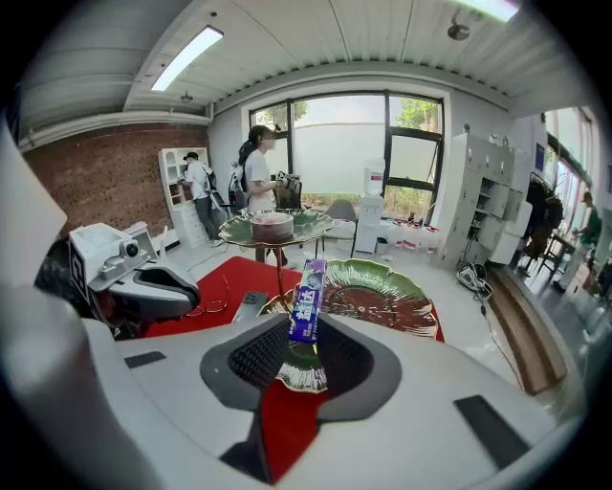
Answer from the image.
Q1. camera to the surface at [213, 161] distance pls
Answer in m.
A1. 2.9 meters

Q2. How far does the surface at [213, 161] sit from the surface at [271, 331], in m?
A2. 4.1 meters

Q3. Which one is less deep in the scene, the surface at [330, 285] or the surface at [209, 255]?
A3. The surface at [330, 285]

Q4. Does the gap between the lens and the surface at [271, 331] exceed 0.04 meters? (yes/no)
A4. Yes

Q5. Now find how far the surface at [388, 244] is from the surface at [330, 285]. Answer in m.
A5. 2.3 meters

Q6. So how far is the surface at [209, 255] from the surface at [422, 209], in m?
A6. 3.8 meters

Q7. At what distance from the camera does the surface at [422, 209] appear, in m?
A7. 2.1 meters

